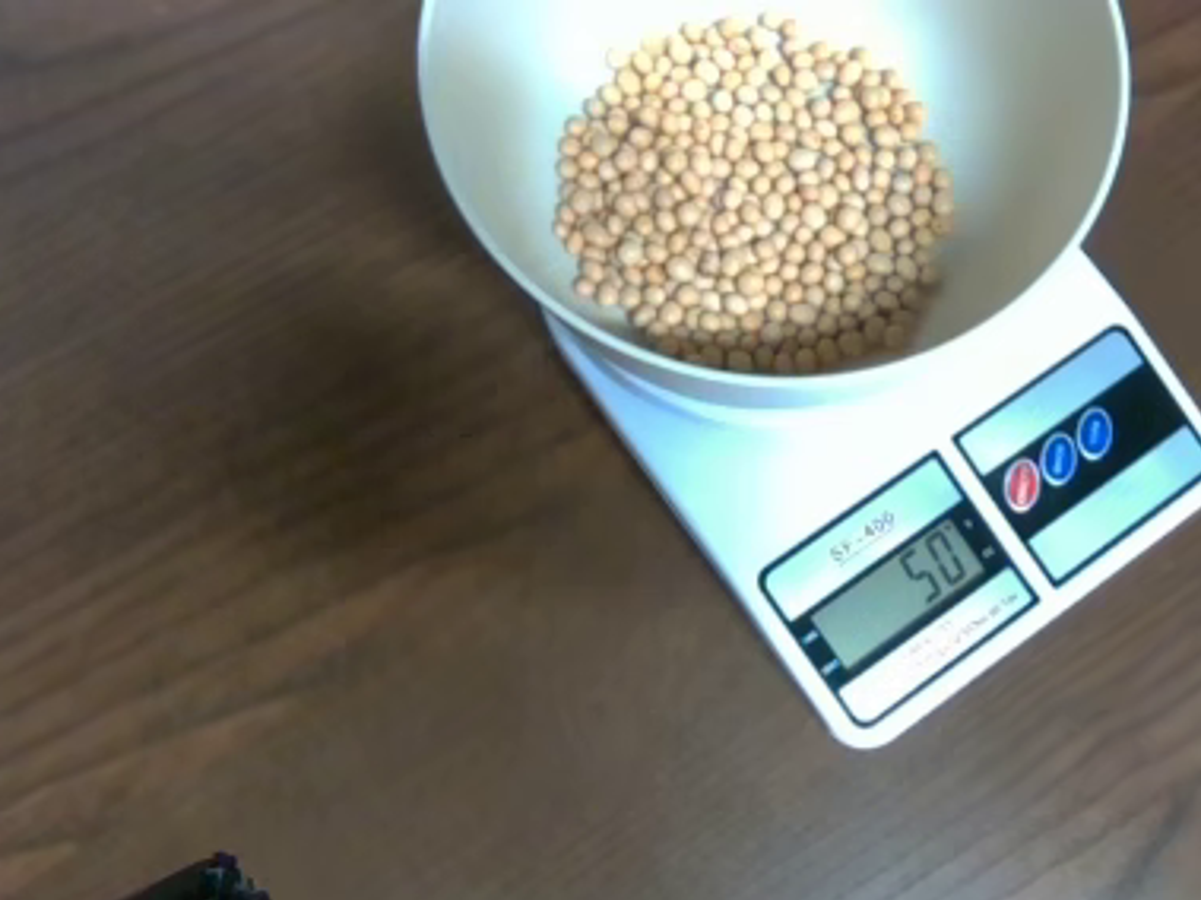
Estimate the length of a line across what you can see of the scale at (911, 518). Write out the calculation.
True span ~ 15.1 cm
Edges: (700, 543), (1092, 263)
Span in pixels = sqrt((1092 - 700)**2 + (543 - 263)**2) = 482 px
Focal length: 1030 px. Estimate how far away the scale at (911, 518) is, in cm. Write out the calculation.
Distance from the camera = focal length * true span / span in pixels = 1030 * 15.1 / 482 = 32.3 cm
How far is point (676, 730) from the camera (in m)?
0.309
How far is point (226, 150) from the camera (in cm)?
33.6
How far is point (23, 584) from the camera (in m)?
0.305
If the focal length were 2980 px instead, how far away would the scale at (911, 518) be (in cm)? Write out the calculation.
Distance from the camera = focal length * true span / span in pixels = 2980 * 15.1 / 482 = 93.4 cm
